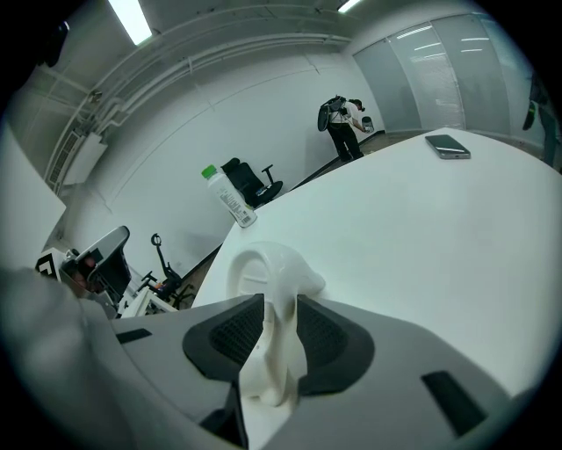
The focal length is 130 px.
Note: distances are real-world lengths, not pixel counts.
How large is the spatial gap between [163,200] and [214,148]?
1219mm

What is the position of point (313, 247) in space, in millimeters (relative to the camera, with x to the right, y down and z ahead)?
(56, 33, 225)

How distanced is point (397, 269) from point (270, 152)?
2544mm

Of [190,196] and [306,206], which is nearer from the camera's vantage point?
[306,206]

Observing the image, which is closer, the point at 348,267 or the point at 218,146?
the point at 348,267

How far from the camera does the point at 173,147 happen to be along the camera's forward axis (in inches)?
61.42

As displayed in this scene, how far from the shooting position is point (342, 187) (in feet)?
0.96

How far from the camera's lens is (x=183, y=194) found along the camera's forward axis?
1.87m

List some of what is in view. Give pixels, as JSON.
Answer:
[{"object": "soap dish", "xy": [263, 290]}]

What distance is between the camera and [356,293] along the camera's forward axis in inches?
5.38

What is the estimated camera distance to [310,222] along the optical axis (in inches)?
10.69

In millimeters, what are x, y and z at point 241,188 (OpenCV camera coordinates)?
(-555, -554, 1763)

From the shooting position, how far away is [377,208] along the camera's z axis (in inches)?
7.88

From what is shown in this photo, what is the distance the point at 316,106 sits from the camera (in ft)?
7.03

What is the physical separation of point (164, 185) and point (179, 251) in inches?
48.13

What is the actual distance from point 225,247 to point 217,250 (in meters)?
2.31

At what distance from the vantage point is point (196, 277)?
2147 mm

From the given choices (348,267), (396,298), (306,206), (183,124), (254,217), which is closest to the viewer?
(396,298)
